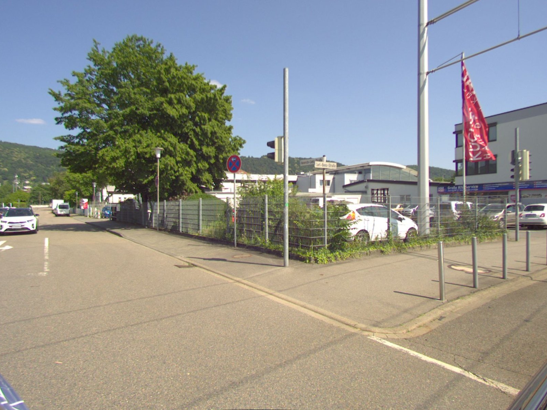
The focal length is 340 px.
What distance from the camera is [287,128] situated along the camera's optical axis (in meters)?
7.70

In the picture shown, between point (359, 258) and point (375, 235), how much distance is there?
1.49m

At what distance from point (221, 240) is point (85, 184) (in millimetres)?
52290

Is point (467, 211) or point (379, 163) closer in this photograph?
point (467, 211)

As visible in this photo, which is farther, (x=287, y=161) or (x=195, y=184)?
(x=195, y=184)

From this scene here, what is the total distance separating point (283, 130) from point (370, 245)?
14.0ft

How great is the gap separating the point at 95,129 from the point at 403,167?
235ft

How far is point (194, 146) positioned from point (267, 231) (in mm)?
13018

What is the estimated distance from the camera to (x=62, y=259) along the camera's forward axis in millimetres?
9749

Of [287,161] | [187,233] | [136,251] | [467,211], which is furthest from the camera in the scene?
[187,233]

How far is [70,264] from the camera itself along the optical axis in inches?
351

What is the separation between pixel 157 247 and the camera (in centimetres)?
1272

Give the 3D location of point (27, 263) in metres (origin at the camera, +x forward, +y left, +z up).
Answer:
(9.08, 6.76, -1.56)

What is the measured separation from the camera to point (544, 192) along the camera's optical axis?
1354 inches

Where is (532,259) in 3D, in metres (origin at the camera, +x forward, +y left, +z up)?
(9.67, -7.10, -1.45)

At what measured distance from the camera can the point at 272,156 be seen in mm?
7853

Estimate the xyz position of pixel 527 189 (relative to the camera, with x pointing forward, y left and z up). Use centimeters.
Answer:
(3576, -2578, 150)

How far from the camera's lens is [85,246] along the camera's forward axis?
13.3 meters

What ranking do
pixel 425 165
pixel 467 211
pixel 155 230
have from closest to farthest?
pixel 425 165 < pixel 467 211 < pixel 155 230

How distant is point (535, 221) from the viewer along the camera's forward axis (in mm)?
20519

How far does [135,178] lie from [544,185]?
37.0 metres

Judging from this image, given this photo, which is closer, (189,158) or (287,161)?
(287,161)

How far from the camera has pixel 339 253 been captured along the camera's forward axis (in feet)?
28.0
